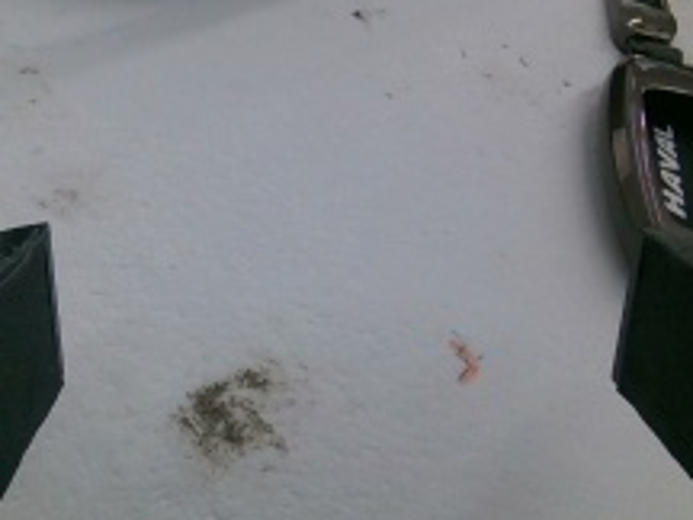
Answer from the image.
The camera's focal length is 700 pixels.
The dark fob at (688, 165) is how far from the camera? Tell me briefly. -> 20.9 cm or so.
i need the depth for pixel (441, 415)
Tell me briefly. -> 15.8 cm from the camera.
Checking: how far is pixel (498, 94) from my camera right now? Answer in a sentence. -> It's about 23.2 cm away.
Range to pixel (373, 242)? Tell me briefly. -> About 18.5 cm.
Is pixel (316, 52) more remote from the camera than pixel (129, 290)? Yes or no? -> yes
